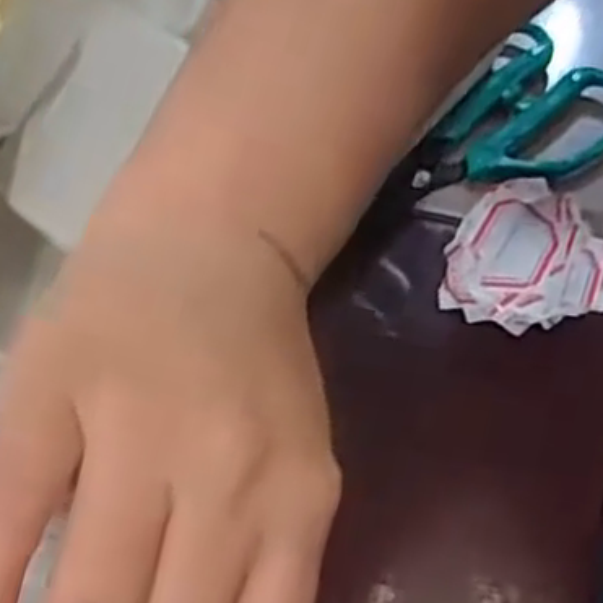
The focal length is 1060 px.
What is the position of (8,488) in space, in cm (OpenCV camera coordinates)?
(-5.3, 3.4, 19.1)

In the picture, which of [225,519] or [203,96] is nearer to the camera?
[225,519]

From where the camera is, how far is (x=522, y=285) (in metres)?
0.395

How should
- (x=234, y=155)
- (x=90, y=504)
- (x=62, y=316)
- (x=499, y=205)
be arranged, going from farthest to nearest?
(x=499, y=205)
(x=234, y=155)
(x=62, y=316)
(x=90, y=504)

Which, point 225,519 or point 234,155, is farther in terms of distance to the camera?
point 234,155

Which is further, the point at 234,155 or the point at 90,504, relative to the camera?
the point at 234,155

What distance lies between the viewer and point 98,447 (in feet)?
0.654

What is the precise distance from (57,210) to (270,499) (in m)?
0.206

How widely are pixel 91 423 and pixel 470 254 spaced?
22.7 cm

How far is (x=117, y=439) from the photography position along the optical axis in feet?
0.655

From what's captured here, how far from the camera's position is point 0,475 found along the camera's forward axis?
19.1 cm

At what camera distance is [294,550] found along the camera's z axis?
215 mm

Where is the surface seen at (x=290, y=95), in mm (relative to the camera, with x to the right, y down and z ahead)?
(-3, -52, 277)

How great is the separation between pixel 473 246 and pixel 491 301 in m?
0.022

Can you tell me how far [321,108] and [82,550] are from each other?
0.134 m

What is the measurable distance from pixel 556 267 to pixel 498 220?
2.8 cm

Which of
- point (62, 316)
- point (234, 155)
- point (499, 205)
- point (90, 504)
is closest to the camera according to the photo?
point (90, 504)

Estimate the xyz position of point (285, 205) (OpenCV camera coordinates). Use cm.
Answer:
(-0.4, -2.3, 25.9)

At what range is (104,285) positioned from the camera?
228 millimetres

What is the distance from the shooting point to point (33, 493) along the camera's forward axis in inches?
7.60

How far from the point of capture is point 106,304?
0.731 ft

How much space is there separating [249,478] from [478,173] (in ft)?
0.872

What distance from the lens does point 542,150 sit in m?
0.452
